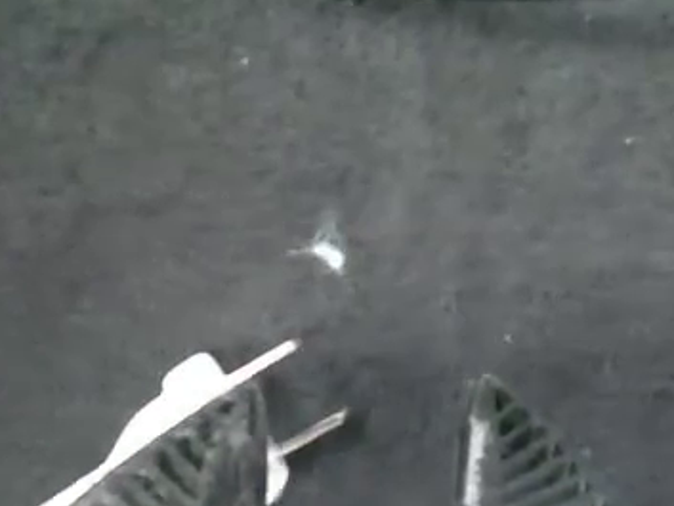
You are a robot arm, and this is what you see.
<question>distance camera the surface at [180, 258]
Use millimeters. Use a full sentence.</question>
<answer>The surface at [180, 258] sits 133 mm from the camera.</answer>
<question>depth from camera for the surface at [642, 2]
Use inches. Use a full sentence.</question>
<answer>The z-distance from the camera to the surface at [642, 2] is 4.9 in.</answer>
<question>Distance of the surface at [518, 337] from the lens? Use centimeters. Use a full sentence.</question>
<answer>Along the camera's viewing axis, the surface at [518, 337] is 12.7 cm out.</answer>
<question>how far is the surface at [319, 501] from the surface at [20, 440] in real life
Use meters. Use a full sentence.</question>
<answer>The surface at [20, 440] and the surface at [319, 501] are 0.049 m apart.</answer>
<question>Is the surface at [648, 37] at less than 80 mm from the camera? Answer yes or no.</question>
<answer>no</answer>
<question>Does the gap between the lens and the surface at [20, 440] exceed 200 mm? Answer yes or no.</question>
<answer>no</answer>
